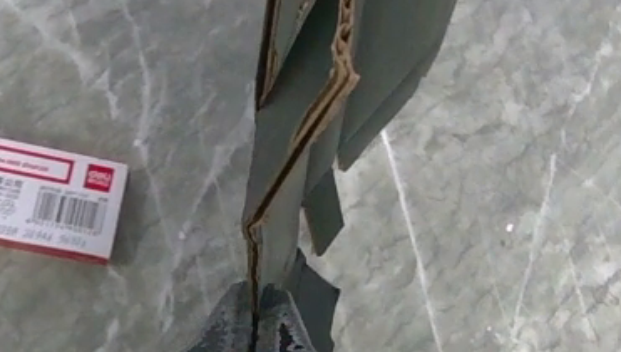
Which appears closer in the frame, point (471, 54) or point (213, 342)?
point (213, 342)

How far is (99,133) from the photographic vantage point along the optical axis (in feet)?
0.971

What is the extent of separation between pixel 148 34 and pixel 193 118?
0.140 feet

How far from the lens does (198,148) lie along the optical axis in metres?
0.305

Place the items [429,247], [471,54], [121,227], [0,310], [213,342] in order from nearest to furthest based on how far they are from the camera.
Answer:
[213,342] < [0,310] < [121,227] < [429,247] < [471,54]

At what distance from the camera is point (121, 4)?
317 millimetres

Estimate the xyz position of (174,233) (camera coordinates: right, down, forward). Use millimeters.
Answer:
(-55, 24, 291)

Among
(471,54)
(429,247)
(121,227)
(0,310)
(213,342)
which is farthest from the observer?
(471,54)

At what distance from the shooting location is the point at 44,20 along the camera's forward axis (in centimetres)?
30.5

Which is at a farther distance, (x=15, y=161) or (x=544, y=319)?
(x=544, y=319)

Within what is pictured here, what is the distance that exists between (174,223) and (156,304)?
33 mm

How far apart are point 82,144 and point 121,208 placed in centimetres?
3.1

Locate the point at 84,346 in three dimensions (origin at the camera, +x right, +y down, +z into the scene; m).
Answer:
(-0.086, 0.064, 0.268)

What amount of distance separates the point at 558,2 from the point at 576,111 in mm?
61

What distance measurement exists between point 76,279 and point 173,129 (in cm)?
7.4

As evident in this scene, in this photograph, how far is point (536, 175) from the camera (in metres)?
0.346

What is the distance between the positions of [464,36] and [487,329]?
0.143 meters

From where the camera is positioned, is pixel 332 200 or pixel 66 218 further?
pixel 332 200

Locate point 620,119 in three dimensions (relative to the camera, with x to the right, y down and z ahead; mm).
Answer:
(156, -28, 370)

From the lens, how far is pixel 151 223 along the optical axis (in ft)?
0.950

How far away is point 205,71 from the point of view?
0.317 meters

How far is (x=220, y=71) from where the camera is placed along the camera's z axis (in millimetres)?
319

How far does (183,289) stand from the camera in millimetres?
285
